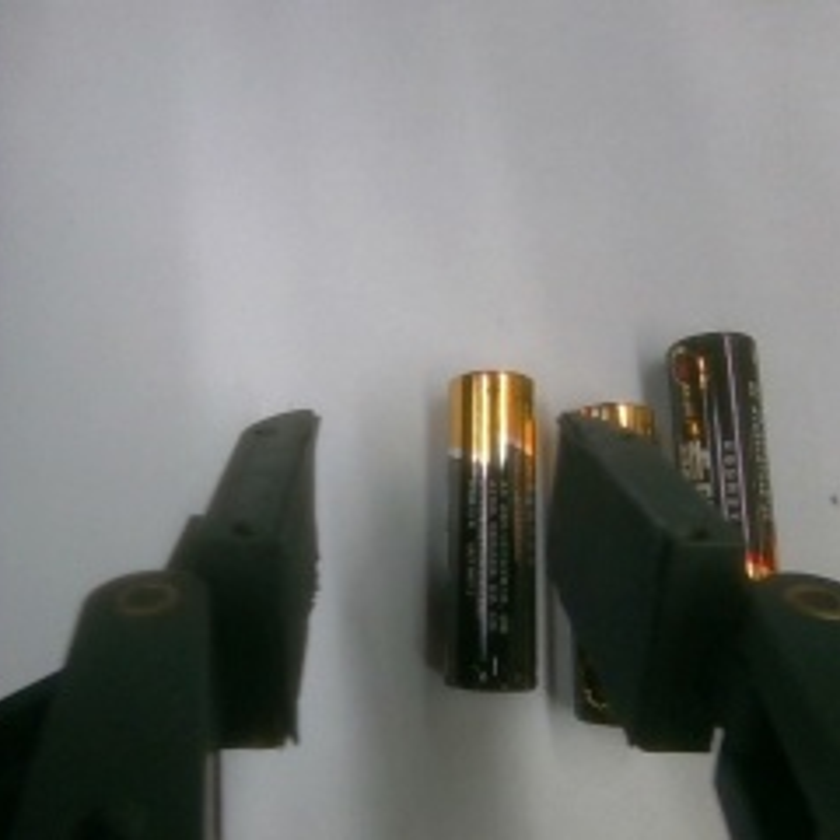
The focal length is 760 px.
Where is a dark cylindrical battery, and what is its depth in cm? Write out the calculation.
Location: (495, 425)
Edge pixels: (491, 688), (495, 373)
Apparent size = √((495 − 491)² + (688 − 373)²) = 315 px
Physical size ≈ 5.0 cm
Depth = focal length × physical size / apparent size = 760 × 5.0 / 315 = 12.1 cm
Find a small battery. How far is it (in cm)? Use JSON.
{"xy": [708, 358], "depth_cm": 12.4}
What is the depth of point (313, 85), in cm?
14.6
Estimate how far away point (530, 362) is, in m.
0.135
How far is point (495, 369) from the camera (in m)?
0.134
